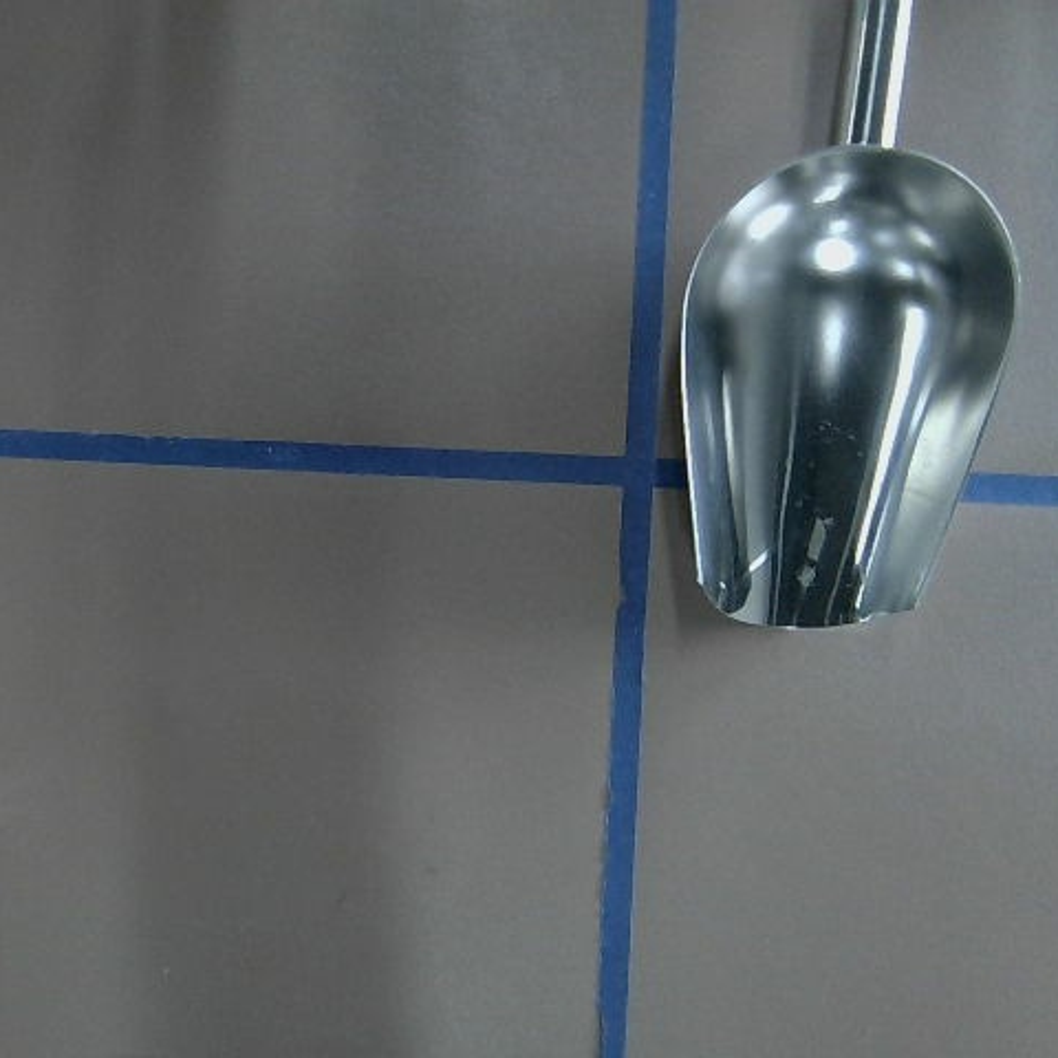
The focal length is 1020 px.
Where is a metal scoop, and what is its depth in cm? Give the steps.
Location: (843, 386)
Edge pixels: (682, 314), (1015, 314)
Span in pixels = 1015 - 682 = 333 px
Real span ≈ 9.7 cm
Depth = focal length · real span / span in pixels = 1020 · 9.7 / 333 = 29.7 cm
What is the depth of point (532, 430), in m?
0.349
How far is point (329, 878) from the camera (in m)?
0.350
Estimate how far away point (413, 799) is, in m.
0.348
